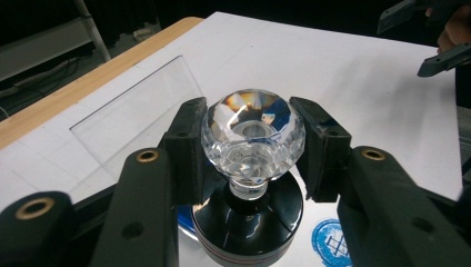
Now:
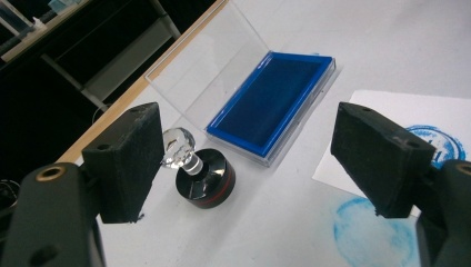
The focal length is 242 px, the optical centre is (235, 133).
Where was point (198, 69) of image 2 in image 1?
[134, 125]
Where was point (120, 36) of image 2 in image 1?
[19, 21]
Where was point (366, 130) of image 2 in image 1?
on the gripper
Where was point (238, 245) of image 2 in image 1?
out of view
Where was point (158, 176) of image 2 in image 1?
hidden
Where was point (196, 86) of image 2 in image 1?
[128, 142]
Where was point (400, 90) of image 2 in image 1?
hidden
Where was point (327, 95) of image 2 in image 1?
hidden
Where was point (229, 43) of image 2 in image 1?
[172, 102]
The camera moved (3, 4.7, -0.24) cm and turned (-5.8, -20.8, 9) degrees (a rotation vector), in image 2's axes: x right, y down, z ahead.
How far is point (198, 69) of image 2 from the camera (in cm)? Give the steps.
Match in image 1: (134, 125)
Lens distortion: small
With the camera's turn undone = (134, 125) rotated by (5.8, 20.8, -9) degrees = (225, 110)
Shift in y = 110 - 69 = 41 px
Pixels from centre = 110 - 133 = -23 px
Depth = (focal length * move down - pixels from centre * move ahead) / shift = (242 * 4.7 - (-23) * (-0.24)) / 41 = (1137.4 - 5.52) / 41 = 1131.88 / 41 = 27.6 cm
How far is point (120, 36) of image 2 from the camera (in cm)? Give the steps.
Match in image 1: (19, 21)
Lens distortion: small
With the camera's turn undone = (19, 21) rotated by (5.8, 20.8, -9) degrees = (124, 41)
Shift in y = 41 - 36 = 5 px, too small to triangulate
Depth ≈ 161.2 cm
